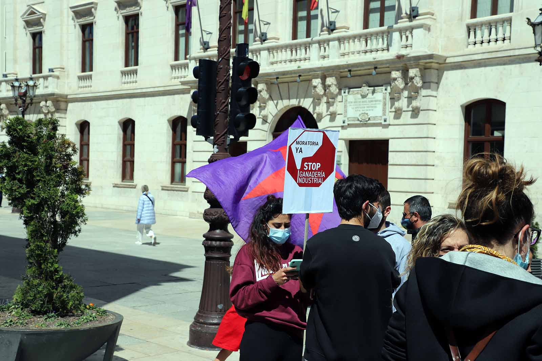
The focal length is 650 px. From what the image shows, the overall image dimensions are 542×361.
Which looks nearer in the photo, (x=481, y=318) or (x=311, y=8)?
(x=481, y=318)

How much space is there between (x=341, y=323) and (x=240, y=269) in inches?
40.9

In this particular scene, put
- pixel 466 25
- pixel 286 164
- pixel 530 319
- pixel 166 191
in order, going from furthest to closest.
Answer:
pixel 166 191, pixel 466 25, pixel 286 164, pixel 530 319

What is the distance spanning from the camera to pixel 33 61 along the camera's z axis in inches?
1325

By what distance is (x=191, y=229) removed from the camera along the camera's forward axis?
72.0ft

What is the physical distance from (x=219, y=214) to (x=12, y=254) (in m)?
8.84

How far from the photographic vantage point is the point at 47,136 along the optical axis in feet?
19.6

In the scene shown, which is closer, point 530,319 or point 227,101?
point 530,319

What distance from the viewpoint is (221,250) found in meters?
7.29

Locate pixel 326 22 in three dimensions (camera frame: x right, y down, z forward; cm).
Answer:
(180, -512, 2116)

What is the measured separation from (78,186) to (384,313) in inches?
135

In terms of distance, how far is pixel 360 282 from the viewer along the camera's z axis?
11.7 feet

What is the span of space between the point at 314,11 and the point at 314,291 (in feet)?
63.6

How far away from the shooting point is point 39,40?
33.2 m

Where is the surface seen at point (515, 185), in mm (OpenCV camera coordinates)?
(849, 16, 2266)

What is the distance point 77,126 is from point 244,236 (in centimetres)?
2842

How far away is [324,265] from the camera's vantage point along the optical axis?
3574 millimetres

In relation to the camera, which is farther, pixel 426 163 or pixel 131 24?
pixel 131 24

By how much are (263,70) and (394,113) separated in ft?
16.8

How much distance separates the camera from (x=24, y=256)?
14.0 m

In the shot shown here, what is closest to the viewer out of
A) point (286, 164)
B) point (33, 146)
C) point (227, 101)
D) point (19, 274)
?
point (286, 164)

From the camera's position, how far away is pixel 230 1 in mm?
7824

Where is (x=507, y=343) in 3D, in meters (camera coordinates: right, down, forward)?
(0.72, 0.50, 2.00)
